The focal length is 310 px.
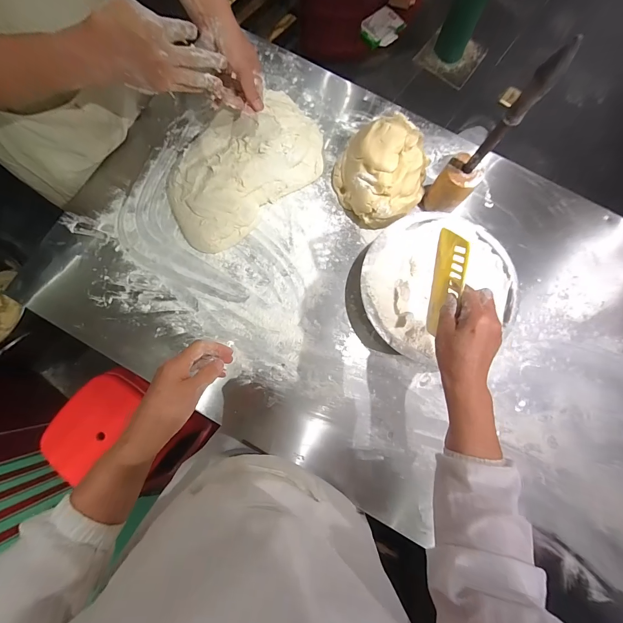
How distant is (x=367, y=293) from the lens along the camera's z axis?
1.829 ft

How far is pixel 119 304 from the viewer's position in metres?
0.623

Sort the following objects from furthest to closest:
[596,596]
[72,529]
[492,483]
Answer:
[596,596] > [492,483] > [72,529]

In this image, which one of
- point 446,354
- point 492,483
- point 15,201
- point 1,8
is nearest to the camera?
point 492,483

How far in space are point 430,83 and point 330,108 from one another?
1408mm

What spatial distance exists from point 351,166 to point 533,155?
4.555ft

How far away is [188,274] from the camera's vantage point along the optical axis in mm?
631

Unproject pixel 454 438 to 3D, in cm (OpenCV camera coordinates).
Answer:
(16.7, 14.9, 36.2)

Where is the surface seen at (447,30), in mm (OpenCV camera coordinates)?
(708, -1466, 1614)

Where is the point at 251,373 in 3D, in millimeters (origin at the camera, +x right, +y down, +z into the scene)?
(-117, 121, 602)

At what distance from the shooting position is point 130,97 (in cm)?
64.7

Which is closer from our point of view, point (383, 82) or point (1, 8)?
point (1, 8)

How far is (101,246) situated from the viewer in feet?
2.104

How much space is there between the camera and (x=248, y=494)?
33.3 centimetres

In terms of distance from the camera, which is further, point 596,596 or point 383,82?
point 383,82

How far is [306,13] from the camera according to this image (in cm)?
144.8

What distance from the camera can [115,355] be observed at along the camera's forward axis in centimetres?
61.0

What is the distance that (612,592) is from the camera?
0.555m

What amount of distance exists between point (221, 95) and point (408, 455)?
732 millimetres

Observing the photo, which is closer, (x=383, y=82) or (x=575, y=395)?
(x=575, y=395)

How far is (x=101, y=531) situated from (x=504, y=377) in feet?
2.192

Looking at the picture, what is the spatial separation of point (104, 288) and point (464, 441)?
68.5 centimetres

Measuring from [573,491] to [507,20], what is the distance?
7.471 feet
